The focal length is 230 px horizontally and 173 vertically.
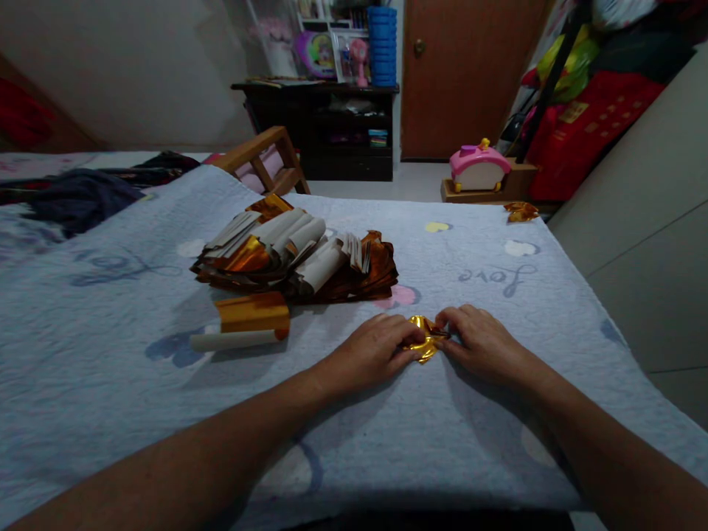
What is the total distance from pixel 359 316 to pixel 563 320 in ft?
0.979

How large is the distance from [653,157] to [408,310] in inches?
37.45

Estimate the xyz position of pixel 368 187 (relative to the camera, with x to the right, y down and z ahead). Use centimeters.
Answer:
(12.6, -85.8, 188.5)

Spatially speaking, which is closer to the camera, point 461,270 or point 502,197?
point 461,270

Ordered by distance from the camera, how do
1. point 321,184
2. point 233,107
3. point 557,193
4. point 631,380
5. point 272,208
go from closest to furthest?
1. point 631,380
2. point 272,208
3. point 557,193
4. point 321,184
5. point 233,107

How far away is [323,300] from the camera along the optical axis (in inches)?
14.25

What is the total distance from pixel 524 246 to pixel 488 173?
0.669 metres

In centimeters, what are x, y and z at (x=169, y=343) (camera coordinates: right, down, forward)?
(-23.3, 13.5, 35.8)

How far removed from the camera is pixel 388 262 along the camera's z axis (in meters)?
0.342

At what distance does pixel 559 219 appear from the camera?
0.841 metres

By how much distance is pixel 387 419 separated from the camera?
24.4 centimetres

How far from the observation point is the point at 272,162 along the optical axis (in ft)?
2.972

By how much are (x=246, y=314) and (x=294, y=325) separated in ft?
0.238

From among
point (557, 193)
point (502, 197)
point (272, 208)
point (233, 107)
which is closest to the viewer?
point (272, 208)

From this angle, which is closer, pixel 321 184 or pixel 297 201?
pixel 297 201

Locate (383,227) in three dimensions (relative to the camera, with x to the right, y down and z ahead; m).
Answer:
(0.067, -0.110, 0.492)

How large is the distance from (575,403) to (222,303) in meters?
0.436

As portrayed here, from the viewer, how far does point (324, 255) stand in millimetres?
327

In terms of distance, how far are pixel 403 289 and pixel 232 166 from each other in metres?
0.604

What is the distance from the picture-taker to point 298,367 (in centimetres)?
30.0

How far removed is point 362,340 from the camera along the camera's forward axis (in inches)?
9.98

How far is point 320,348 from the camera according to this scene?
31.3cm
